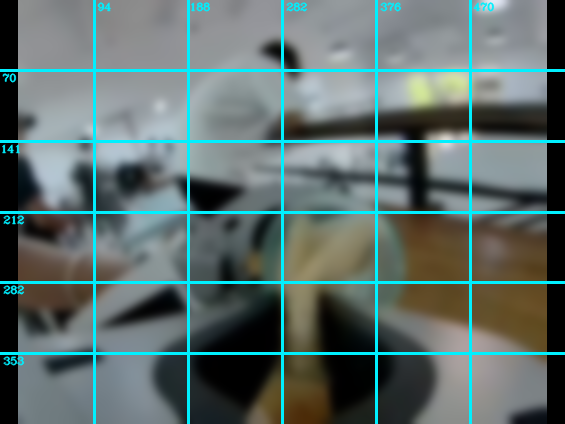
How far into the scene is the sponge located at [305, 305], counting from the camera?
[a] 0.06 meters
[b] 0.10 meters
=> [b]
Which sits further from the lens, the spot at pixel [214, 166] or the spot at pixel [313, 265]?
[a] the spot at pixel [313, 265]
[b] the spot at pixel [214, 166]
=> [b]
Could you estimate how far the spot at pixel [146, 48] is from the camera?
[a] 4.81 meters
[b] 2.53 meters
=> [b]
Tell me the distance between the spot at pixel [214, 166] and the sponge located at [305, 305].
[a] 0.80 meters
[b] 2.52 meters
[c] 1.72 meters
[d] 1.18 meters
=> [a]
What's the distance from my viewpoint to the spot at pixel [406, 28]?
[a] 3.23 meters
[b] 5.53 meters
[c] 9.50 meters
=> [a]
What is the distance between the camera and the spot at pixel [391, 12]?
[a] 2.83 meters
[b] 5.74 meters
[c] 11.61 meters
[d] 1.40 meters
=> [a]
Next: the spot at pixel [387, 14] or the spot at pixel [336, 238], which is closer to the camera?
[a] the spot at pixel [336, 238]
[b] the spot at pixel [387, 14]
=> [a]
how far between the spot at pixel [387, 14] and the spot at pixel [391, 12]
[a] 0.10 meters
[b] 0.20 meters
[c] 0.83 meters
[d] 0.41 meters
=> [a]
